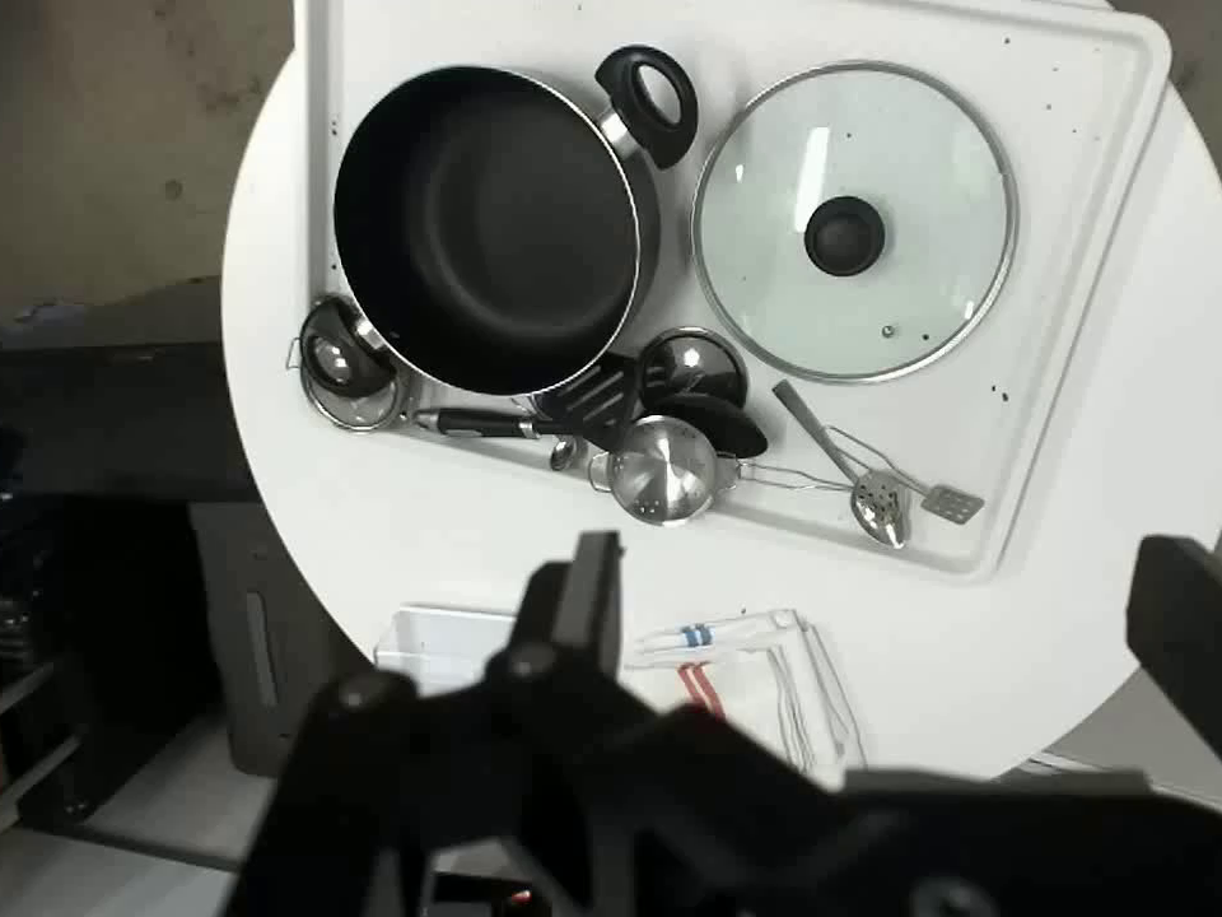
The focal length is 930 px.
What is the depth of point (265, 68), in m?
1.58
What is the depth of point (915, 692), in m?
0.89
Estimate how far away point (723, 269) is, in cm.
77.1
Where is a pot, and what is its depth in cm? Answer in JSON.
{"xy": [490, 229], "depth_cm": 80.5}
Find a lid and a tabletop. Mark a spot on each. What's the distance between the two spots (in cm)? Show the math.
Lid: at (906, 224), depth ≈ 72.0 cm
Tabletop: at (1171, 317), depth ≈ 70.6 cm
Offset in the image plane ≈ 21.0 cm
Depth offset = 72.0 - 70.6 = 1.4 cm
Straight-line distance = √(offset in the image plane² + depth offset²) = √(21.0² + 1.4²) = 21.0 cm
